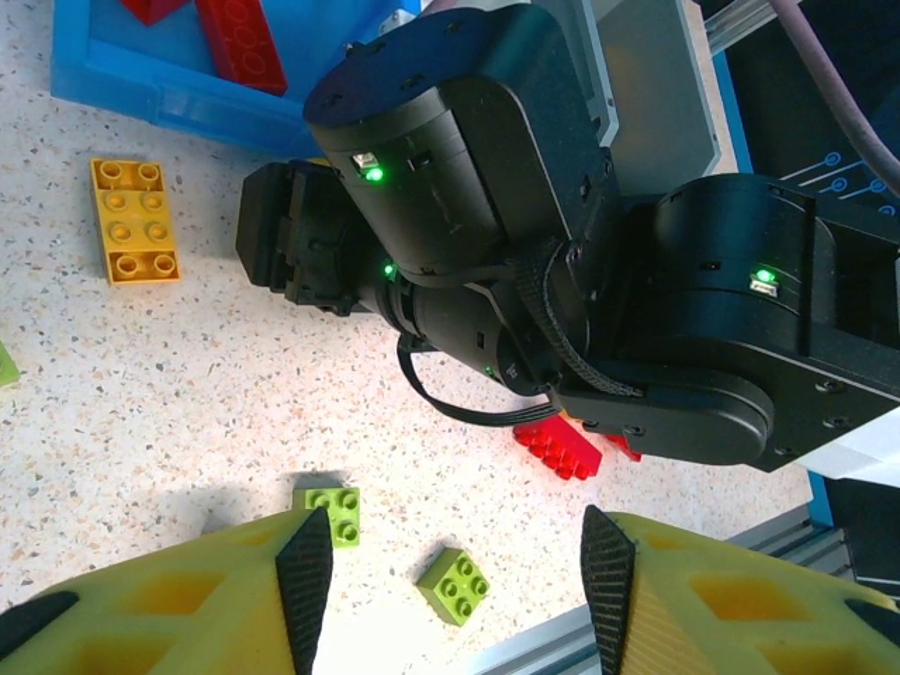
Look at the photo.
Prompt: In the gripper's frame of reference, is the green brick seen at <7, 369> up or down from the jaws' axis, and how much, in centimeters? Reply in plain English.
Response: The up/down offset of the green brick seen at <7, 369> from the tool axis, in the gripper's frame, is 4.6 centimeters down.

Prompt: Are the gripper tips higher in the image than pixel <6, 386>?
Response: No.

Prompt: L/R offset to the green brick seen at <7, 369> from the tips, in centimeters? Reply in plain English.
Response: The lateral shift required before the jaws line up with the green brick seen at <7, 369> is 19.4 centimeters to the left.

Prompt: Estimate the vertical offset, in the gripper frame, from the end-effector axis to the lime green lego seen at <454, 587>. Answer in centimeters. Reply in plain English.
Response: In the end effector's frame, the vertical correction needed to align with the lime green lego seen at <454, 587> is 20.9 centimeters down.

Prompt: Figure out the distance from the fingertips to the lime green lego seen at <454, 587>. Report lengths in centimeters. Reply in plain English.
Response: From the end effector fingertips to the lime green lego seen at <454, 587> it is 26.0 centimeters.

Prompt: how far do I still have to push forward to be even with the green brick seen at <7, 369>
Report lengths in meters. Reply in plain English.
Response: In the gripper's forward direction, the gap from the tips to the green brick seen at <7, 369> measures 0.130 meters.

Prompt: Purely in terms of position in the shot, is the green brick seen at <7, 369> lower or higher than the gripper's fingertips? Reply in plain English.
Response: In the shot, the green brick seen at <7, 369> appears higher than the gripper's fingertips.

